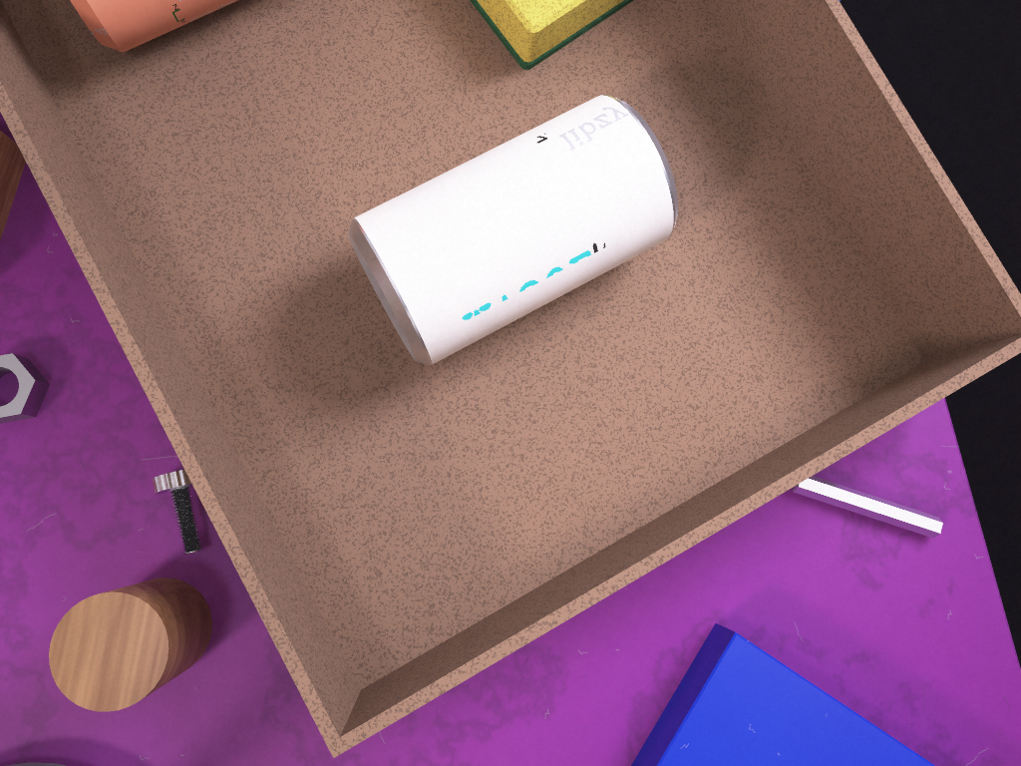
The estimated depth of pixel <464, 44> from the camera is 397 mm.
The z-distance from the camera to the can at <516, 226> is 320 mm.
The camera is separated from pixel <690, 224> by 394 mm.
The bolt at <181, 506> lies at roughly 350 mm from the camera.
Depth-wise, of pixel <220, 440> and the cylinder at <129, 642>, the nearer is the cylinder at <129, 642>.
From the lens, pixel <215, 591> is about 359 mm away.
